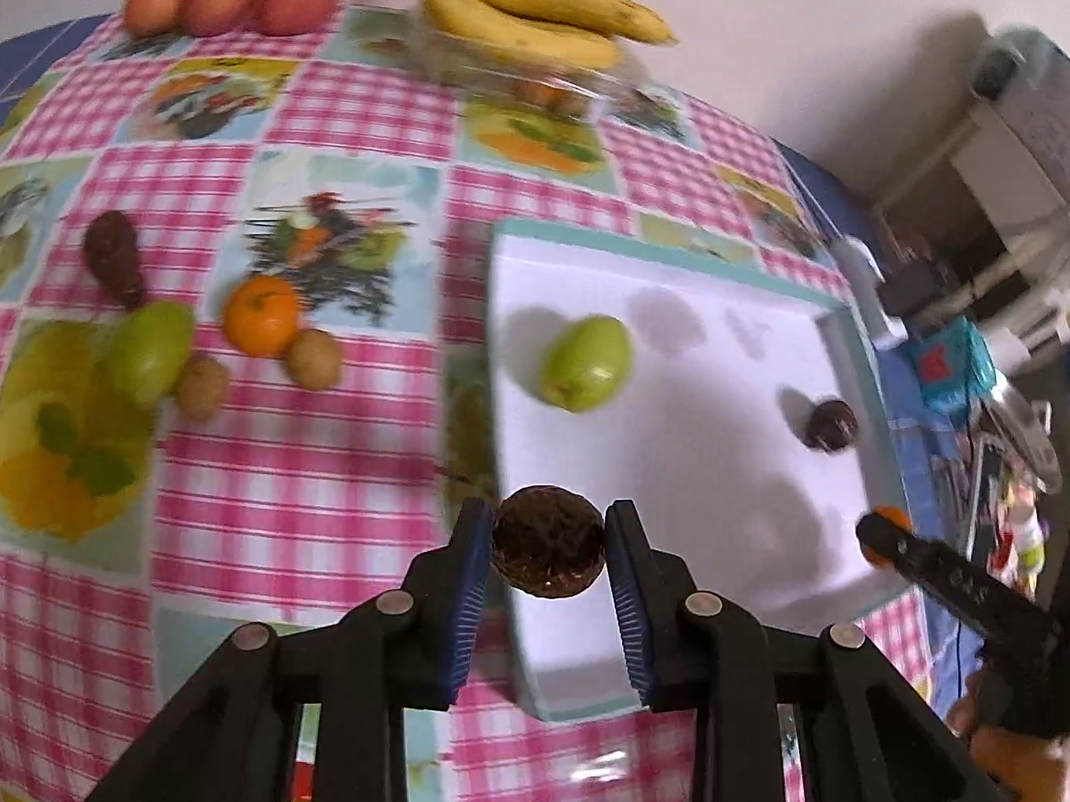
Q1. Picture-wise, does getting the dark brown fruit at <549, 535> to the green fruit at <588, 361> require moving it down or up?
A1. up

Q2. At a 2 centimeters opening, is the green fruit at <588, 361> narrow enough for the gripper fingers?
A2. Nope.

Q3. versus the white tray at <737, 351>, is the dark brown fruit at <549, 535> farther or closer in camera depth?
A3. closer

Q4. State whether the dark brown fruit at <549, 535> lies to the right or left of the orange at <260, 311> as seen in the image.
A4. right

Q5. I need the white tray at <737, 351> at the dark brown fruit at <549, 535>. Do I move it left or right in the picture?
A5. left

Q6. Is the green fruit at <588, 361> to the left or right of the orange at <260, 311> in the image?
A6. right

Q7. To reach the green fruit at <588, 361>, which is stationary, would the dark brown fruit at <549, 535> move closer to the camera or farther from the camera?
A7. farther

